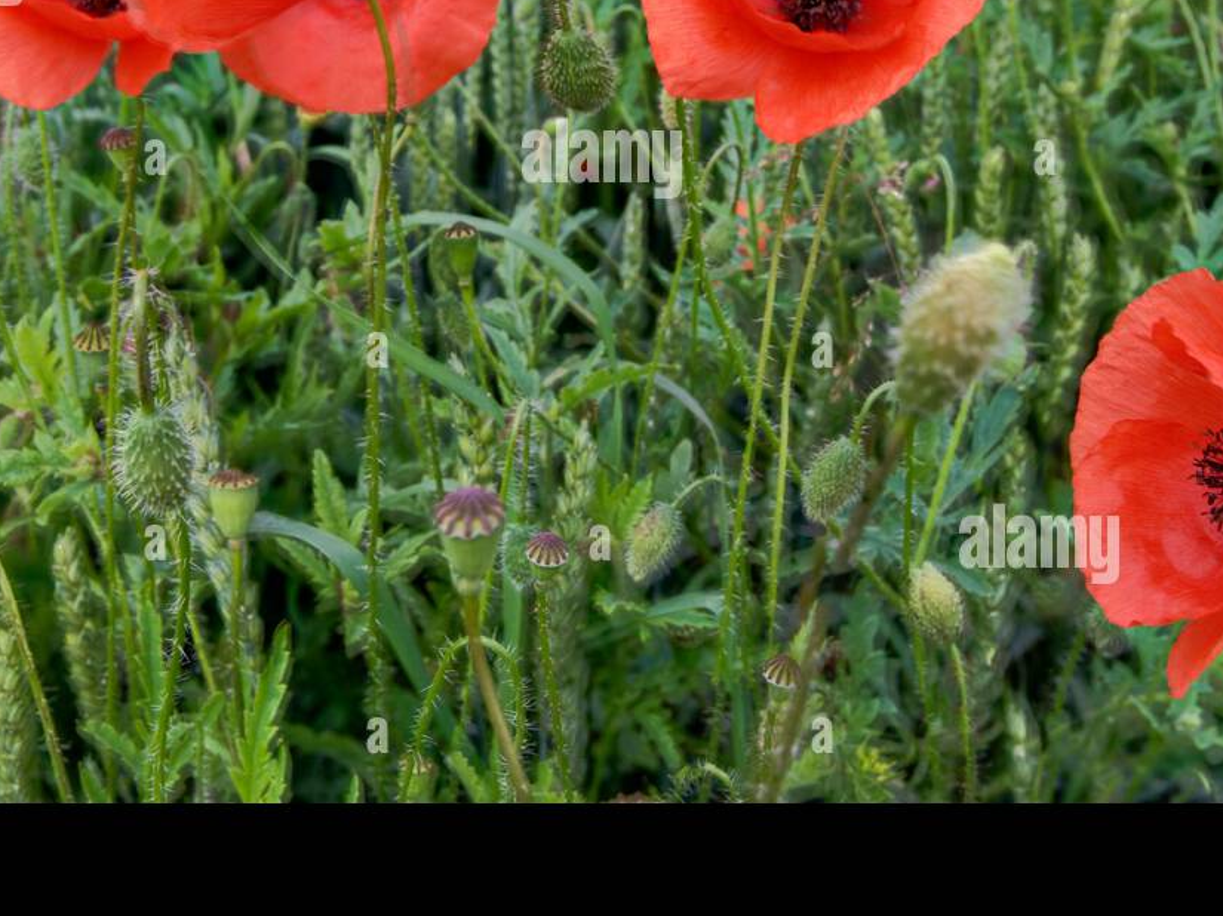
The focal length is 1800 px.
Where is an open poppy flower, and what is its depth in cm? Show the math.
Position in the image: (1205, 461)
Edge pixels: (1182, 692), (1217, 280)
Span in the image = √((1217 - 1182)² + (692 - 280)²) = 413 px
True span ≈ 7.2 cm
Distance = focal length · true span / span in the image = 1800 · 7.2 / 413 = 31.4 cm
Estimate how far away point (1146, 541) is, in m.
0.32
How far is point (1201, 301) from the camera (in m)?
0.30
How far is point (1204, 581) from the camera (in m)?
0.31
